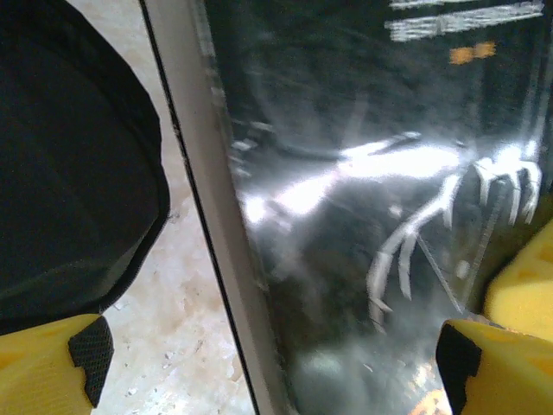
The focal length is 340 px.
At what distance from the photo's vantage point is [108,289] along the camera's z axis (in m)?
0.219

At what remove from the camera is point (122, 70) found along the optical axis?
310mm

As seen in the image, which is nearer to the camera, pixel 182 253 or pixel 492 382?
pixel 492 382

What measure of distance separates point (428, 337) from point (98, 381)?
0.323 feet

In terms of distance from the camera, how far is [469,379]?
80 mm

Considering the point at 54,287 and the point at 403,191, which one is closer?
the point at 403,191

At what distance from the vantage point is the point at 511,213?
0.119 meters

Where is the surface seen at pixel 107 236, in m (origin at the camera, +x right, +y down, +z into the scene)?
(-0.108, 0.017, 0.224)

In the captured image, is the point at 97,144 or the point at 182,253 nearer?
the point at 97,144

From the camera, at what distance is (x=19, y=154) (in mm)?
200

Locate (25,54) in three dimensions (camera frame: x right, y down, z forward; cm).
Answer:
(-17.7, -11.2, 24.3)

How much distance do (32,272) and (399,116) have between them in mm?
191

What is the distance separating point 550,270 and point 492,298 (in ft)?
0.069

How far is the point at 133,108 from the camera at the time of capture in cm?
30.7

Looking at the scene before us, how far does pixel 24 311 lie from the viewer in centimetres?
17.3

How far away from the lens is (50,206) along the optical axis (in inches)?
7.85

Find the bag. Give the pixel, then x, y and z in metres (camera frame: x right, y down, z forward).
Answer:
(70,164), at (-0.133, -0.030, 0.224)

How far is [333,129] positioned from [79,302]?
193 millimetres
